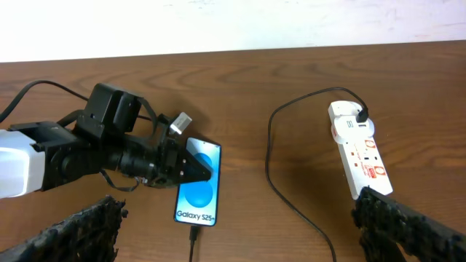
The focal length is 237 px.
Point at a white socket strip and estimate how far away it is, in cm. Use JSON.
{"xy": [358, 153], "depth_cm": 43.7}
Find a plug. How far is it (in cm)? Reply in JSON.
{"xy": [362, 114], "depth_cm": 42.2}
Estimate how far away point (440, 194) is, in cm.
40.8
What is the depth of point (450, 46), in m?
0.591
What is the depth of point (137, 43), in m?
0.616
